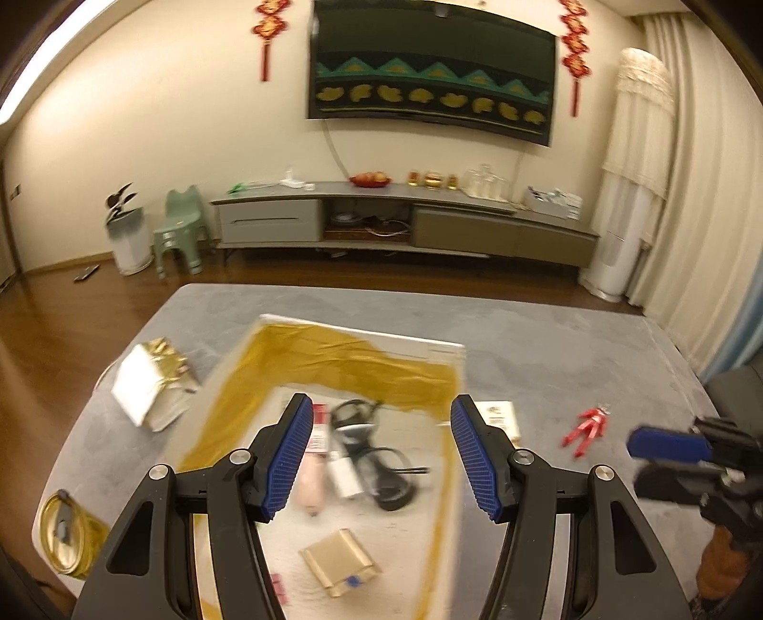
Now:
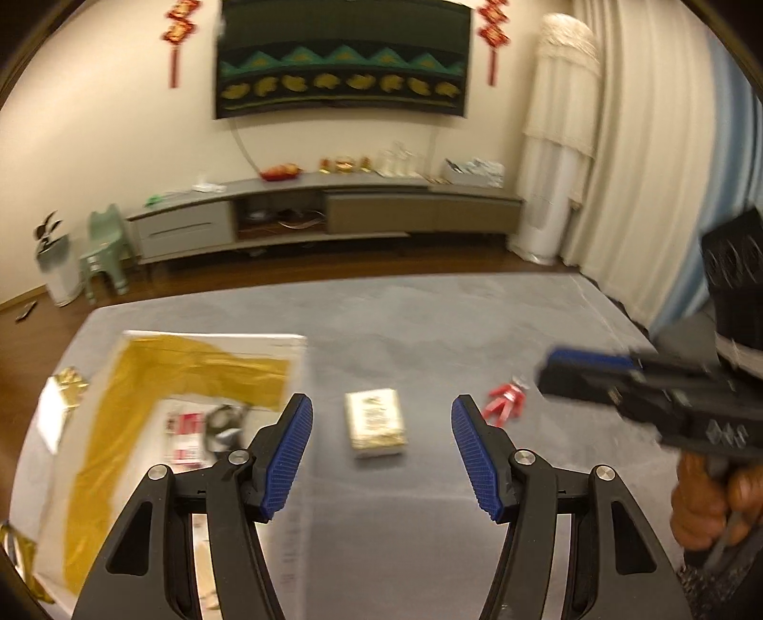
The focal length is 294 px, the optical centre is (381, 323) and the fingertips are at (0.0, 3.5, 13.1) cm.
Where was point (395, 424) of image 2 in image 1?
[514, 431]
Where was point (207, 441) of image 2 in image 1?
[333, 433]
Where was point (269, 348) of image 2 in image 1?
[427, 352]
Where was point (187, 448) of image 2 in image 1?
[313, 437]
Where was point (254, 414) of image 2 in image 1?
[383, 412]
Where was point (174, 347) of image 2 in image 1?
[318, 338]
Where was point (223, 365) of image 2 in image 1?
[369, 361]
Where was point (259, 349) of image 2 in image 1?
[416, 352]
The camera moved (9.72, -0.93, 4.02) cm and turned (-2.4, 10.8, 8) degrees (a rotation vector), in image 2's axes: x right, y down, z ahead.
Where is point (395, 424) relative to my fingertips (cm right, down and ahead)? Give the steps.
In image 1: (514, 431)
Lens distortion: too large to triangulate
Estimated depth ≈ 29.8 cm
Right of the camera ≈ 1.5 cm
Down from the camera ≈ 10.7 cm
From the fingertips = (right, down, depth) - fingertips = (1.5, 10.7, 29.8) - (0.0, 3.5, 13.1) = (1.5, 7.2, 16.7) cm
Would the fingertips close on that exact spot? no
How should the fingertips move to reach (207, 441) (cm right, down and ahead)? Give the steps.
In image 1: (333, 433)
Lens distortion: too large to triangulate
Estimated depth ≈ 27.0 cm
Right of the camera ≈ -19.6 cm
Down from the camera ≈ 13.4 cm
From the fingertips = (right, down, depth) - fingertips = (-19.6, 13.4, 27.0) - (0.0, 3.5, 13.1) = (-19.6, 9.9, 13.9) cm
Would the fingertips close on that exact spot? no
